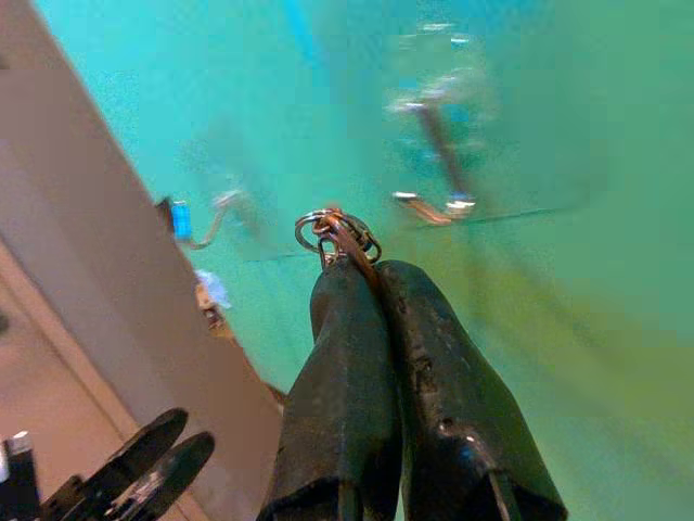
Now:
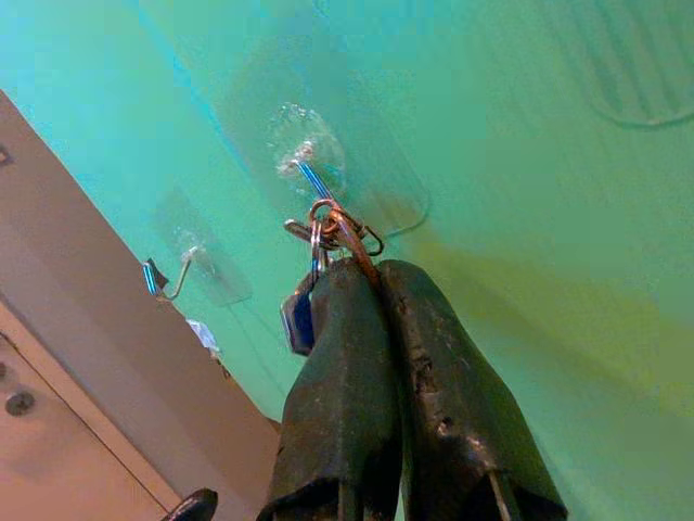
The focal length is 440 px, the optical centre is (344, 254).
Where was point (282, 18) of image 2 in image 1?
out of view
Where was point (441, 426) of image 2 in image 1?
on the gripper
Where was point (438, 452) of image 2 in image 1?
on the gripper
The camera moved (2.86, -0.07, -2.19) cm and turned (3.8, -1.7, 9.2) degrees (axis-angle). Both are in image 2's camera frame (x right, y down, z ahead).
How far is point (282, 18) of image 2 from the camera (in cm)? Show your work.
Match in image 1: out of view, so can't triangulate
Estimated depth ~ 9.5 cm
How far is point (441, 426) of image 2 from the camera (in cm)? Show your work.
Match in image 1: it moves with the camera, so can't triangulate
Estimated depth ~ 5.8 cm
